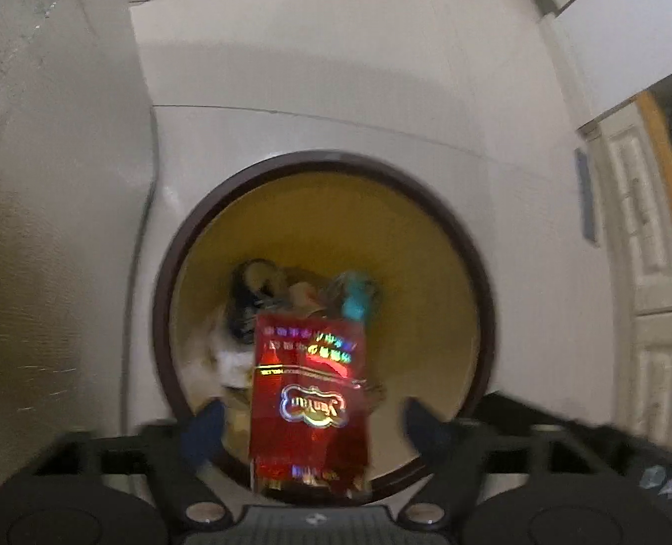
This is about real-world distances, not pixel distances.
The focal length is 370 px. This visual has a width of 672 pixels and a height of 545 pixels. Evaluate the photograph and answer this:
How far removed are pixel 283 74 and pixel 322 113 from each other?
0.341ft

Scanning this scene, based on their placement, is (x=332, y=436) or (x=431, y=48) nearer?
(x=332, y=436)

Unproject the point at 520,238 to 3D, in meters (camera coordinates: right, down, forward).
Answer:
(0.346, -0.072, 0.635)

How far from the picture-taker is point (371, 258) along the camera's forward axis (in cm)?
36.7

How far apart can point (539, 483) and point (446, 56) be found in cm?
84.5

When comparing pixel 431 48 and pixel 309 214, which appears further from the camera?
pixel 431 48

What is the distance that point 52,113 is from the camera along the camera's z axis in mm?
172

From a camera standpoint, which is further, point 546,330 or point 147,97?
point 546,330

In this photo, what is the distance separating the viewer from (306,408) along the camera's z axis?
128 mm

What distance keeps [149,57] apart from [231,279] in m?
0.460

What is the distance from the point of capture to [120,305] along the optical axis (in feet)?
1.257

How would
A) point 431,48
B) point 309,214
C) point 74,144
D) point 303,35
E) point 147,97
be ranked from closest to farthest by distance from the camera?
point 74,144 < point 309,214 < point 147,97 < point 303,35 < point 431,48

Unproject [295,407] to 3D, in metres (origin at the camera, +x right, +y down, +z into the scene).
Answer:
(-0.015, 0.049, 0.127)

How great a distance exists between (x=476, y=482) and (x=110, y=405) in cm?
41.0

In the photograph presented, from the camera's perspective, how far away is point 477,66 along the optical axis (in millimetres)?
716

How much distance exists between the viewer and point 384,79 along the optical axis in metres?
0.621

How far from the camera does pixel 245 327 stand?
388mm

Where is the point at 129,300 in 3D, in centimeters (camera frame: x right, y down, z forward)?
(-26.4, 3.0, 42.4)

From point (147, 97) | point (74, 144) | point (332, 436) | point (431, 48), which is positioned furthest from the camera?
point (431, 48)

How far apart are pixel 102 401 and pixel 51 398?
0.123 metres

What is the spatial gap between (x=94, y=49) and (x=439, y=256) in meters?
0.329

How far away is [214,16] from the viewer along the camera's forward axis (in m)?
0.558

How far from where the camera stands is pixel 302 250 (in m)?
0.375
